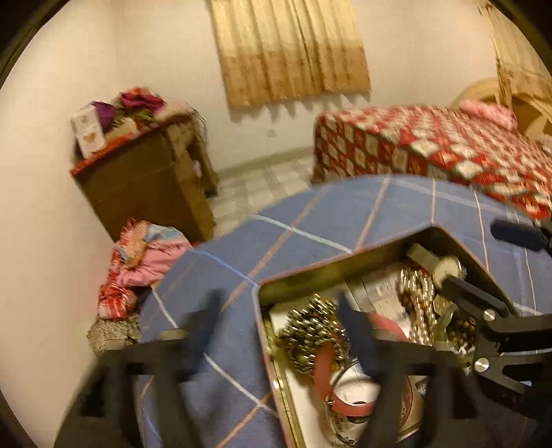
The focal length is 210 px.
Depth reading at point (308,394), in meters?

Maybe 0.13m.

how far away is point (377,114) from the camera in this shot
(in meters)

0.92m.

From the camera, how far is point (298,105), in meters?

It's roughly 1.87m from the lens.

